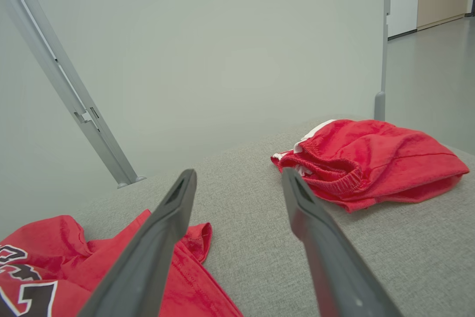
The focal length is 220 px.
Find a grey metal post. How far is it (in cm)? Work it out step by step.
Location: (64, 76)
Opposite edges: (60, 97), (82, 83)
Apparent size = √((82 - 60)² + (97 - 83)²) = 26 px
Actual size ≈ 7.6 cm
Depth = focal length × actual size / apparent size = 220 × 7.6 / 26 = 64.3 cm
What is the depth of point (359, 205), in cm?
21.0
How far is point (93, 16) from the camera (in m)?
0.540
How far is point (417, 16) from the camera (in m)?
2.922
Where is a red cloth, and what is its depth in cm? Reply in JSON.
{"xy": [363, 175], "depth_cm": 21.9}
